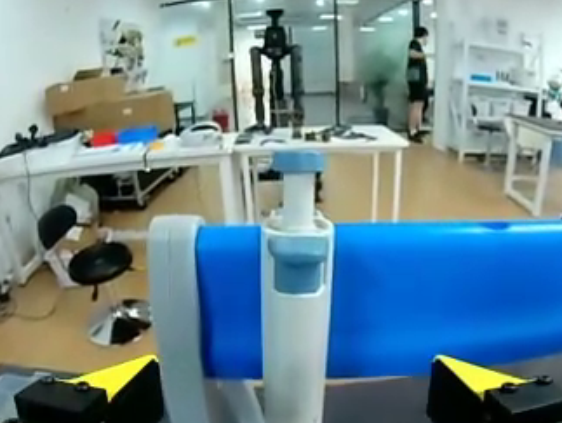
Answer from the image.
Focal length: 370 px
Input: Estimate the distance that separates pixel (x=463, y=114) and pixel (x=559, y=375). Give it in m. Roughly is fine.
Output: 4.2 m
Input: Depth reading at the single pipette at (x=298, y=295) in m? Roughly is fine.
Output: 0.1 m
Input: I need to know which of pixel (x=463, y=114) and pixel (x=60, y=14) is farther from the camera.
Output: pixel (x=463, y=114)
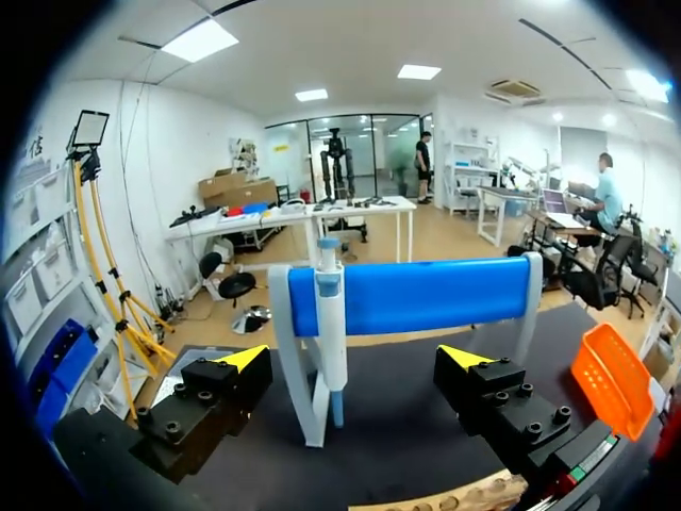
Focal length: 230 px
Input: Estimate the distance that separates pixel (x=346, y=319) and pixel (x=225, y=102). Give it in m. Roughly is fine.
Output: 4.5 m
Input: Depth reading at the pipette at (x=331, y=341) in m? Roughly is fine.
Output: 0.2 m
Input: I need to know which of pixel (x=485, y=301) and pixel (x=463, y=231) is farther from the camera.
Output: pixel (x=463, y=231)
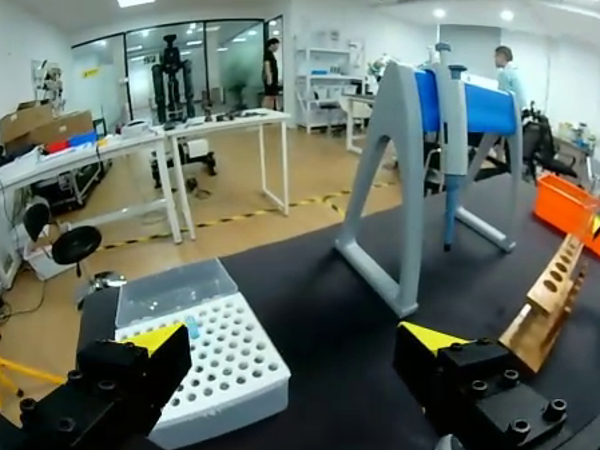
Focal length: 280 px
Input: Estimate the distance that separates the tip box at (x=207, y=354) and pixel (x=380, y=11). Give it in m. Roughly is fine.
Output: 6.0 m
Input: Depth reading at the tip box at (x=207, y=354) in m? Roughly is fine.
Output: 0.2 m
Input: I need to know which of pixel (x=163, y=86) and pixel (x=118, y=15) is farther from the camera.
Output: pixel (x=118, y=15)
